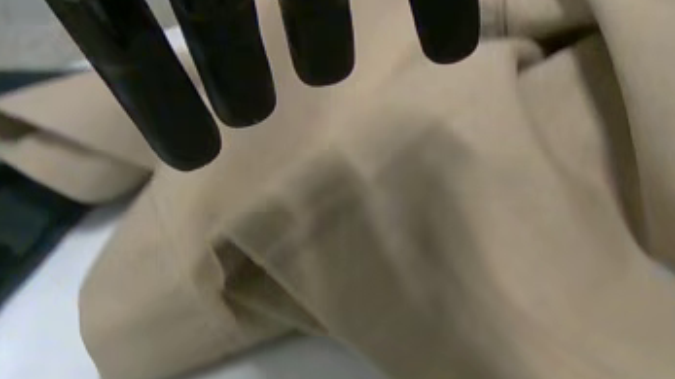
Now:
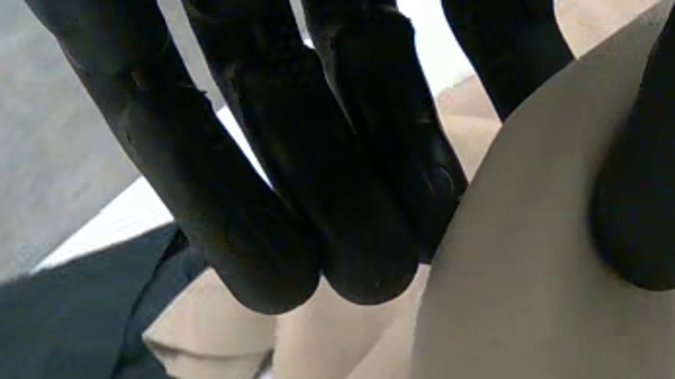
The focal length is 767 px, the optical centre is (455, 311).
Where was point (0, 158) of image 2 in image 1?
out of view
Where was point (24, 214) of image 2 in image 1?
out of view
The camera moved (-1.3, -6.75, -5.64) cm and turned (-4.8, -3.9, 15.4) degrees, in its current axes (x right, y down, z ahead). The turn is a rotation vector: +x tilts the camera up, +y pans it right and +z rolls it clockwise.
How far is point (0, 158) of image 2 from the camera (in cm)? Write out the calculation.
Same point in image 1: out of view, so can't triangulate
Estimated depth ≈ 61.9 cm
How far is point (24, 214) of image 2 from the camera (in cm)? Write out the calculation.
Same point in image 1: out of view, so can't triangulate
Estimated depth ≈ 64.2 cm
